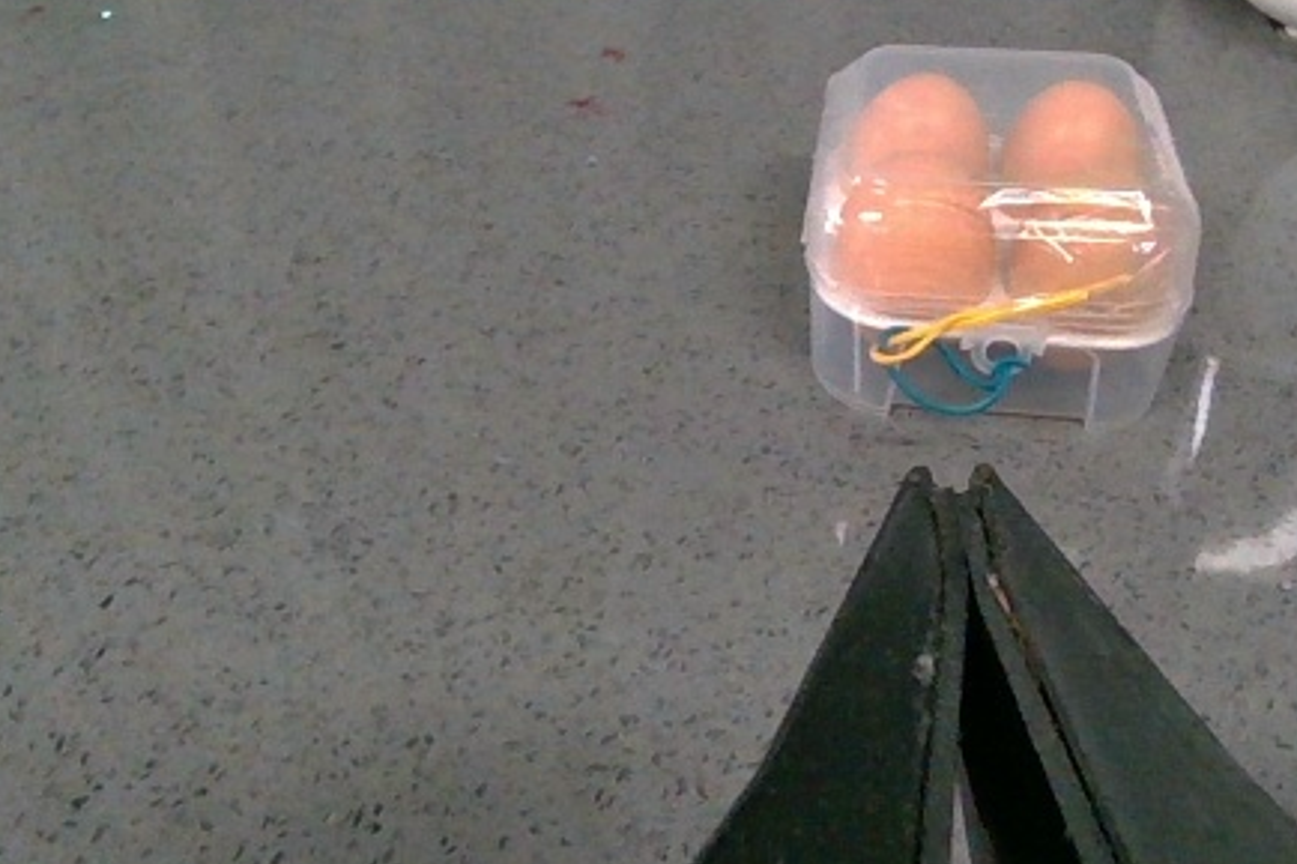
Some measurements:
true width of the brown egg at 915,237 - 40 mm.
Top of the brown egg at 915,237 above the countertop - 59 mm.
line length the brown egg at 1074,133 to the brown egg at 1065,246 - 51 mm.
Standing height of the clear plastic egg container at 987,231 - 63 mm.
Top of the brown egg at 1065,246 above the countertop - 58 mm.
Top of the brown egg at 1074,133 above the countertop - 62 mm.
